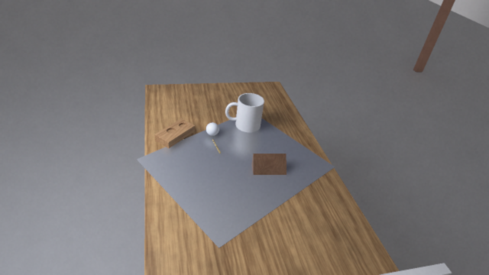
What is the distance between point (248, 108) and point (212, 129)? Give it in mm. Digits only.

126

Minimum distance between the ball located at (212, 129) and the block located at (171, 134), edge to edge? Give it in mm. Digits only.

36

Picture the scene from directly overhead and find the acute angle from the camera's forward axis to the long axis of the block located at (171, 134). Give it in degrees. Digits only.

31

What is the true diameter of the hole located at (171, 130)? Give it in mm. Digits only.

28

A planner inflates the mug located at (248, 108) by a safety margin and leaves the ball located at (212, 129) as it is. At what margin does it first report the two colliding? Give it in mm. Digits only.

49

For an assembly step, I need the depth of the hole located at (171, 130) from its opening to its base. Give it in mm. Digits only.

6

